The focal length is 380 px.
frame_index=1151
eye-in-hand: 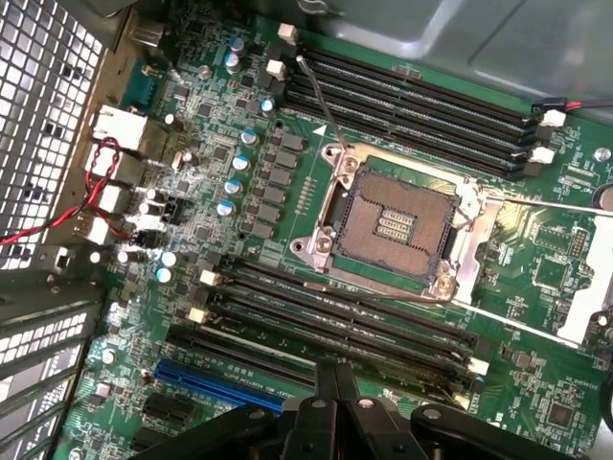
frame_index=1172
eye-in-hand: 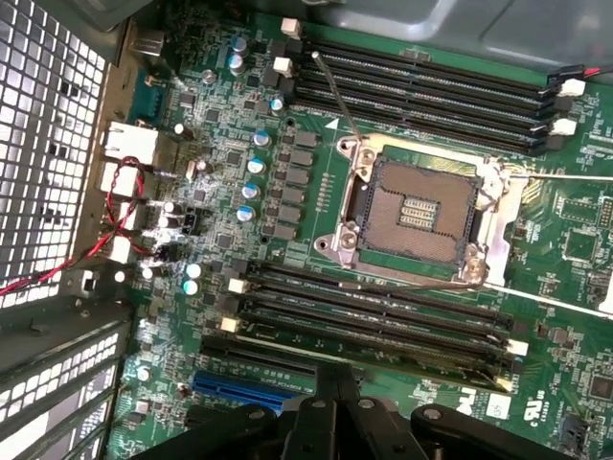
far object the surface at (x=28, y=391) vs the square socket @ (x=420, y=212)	The square socket @ (x=420, y=212)
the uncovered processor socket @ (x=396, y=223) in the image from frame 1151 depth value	0.211 meters
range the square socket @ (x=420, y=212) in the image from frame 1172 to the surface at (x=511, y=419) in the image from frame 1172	0.127 meters
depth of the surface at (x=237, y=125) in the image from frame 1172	0.210 meters
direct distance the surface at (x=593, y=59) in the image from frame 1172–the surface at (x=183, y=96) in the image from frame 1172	0.214 meters
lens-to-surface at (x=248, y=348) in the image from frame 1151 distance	0.213 meters
